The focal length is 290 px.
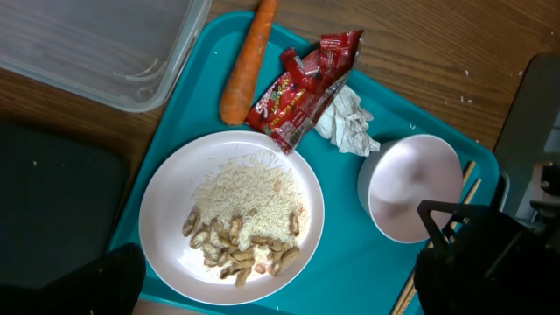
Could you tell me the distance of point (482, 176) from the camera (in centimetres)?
38.3

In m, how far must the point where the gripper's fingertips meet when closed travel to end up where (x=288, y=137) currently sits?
0.191

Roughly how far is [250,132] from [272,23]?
0.102m

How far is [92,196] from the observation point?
0.866ft

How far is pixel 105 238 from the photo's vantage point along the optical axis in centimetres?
27.0

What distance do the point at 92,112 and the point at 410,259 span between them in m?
0.408

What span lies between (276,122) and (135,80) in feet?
0.449

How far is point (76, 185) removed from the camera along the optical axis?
26.0 cm

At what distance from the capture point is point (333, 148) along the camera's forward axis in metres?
0.323

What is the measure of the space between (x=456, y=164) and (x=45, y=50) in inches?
16.45

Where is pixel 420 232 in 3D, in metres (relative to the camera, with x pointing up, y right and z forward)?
(-0.084, 0.160, 0.324)

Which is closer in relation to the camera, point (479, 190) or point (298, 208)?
point (298, 208)

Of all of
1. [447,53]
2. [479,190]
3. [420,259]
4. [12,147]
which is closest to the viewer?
[420,259]

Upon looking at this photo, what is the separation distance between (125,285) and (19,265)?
270mm

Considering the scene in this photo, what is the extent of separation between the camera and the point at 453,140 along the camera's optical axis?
0.356 m

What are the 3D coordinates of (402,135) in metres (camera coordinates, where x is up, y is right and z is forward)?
(0.028, 0.148, 0.344)

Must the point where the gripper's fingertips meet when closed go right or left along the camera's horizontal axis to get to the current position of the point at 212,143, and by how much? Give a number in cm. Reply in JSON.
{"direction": "left", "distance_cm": 6.5}

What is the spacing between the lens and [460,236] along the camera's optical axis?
0.846 ft

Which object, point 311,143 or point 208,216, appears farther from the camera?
point 311,143

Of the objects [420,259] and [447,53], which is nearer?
[420,259]

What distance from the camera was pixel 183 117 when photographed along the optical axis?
277 mm

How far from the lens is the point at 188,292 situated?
288 mm

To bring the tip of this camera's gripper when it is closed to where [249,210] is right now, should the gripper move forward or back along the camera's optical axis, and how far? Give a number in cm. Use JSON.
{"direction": "forward", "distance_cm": 19.8}

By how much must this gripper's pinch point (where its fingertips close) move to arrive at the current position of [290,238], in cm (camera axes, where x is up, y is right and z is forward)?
(-5.5, 1.3, 21.9)

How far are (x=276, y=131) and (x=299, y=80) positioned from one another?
55mm

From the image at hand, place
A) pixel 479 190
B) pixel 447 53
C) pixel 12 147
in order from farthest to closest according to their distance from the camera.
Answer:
pixel 479 190 > pixel 447 53 > pixel 12 147

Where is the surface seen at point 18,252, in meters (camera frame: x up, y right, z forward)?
(-0.086, -0.240, 0.258)
